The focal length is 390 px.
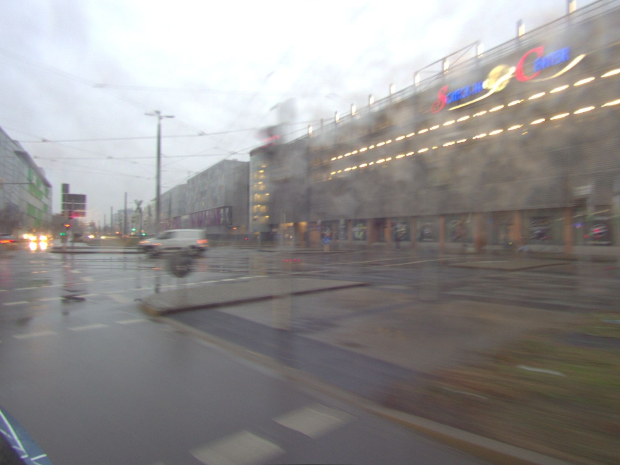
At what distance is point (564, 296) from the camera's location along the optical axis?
950cm

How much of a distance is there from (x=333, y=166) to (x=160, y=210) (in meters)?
44.5

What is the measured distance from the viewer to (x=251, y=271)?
52.0ft

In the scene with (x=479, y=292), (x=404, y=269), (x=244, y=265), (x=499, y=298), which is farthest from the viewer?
(x=244, y=265)

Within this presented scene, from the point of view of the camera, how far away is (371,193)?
6520cm

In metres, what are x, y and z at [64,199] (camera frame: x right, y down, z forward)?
(-23.61, -3.10, 37.54)

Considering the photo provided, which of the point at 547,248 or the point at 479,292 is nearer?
the point at 479,292

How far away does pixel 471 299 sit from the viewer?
27.3 ft

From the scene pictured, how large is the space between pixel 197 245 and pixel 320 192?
54.9m

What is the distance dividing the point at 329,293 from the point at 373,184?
56.4 m

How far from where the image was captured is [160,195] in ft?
120

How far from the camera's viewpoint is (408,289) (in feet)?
34.2

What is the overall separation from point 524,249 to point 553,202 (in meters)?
6.10

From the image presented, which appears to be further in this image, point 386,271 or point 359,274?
point 386,271

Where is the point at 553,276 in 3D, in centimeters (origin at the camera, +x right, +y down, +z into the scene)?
(892, 158, 1410)

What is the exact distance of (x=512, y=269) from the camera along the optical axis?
16.3 metres

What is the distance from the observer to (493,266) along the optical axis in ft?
56.3

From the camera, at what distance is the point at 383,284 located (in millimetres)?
11572

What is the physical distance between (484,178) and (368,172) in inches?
859

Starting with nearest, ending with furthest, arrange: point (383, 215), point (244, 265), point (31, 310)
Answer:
point (31, 310)
point (244, 265)
point (383, 215)

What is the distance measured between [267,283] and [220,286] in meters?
1.31

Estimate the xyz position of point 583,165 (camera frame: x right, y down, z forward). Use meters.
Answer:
(26.42, -6.32, 37.02)

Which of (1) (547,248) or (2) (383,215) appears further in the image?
(2) (383,215)
